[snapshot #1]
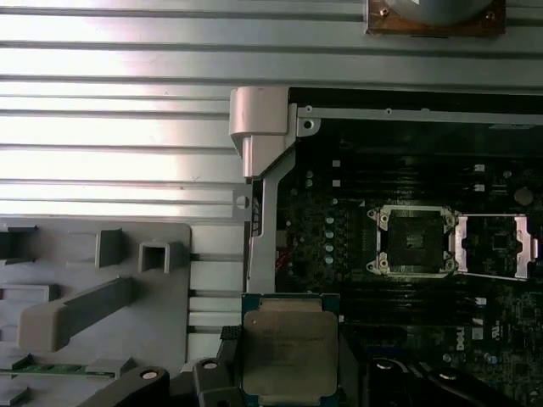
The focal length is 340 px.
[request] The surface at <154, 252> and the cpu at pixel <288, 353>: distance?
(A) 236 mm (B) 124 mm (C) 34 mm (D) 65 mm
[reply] (A)
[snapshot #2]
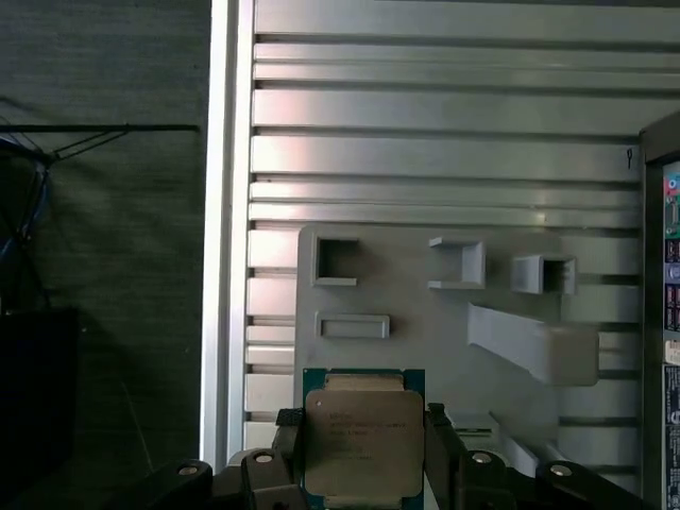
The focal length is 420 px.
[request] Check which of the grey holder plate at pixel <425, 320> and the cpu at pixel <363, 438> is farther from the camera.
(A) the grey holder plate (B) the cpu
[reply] (A)
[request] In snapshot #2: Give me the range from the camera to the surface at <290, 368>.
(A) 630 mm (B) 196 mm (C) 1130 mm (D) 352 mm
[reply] (D)
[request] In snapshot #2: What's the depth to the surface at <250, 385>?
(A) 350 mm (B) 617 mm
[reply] (A)
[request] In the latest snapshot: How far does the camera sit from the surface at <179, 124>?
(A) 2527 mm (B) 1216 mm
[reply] (B)
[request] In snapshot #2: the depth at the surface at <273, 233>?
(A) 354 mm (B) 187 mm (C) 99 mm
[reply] (A)
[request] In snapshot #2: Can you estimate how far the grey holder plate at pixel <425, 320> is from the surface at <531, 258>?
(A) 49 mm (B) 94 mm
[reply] (B)
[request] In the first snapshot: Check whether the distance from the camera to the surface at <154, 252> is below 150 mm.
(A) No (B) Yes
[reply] (A)
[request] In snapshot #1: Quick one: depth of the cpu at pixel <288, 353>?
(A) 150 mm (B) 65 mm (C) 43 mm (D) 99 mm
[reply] (A)
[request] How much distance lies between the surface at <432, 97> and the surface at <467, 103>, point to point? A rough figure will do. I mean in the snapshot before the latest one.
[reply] 23 mm
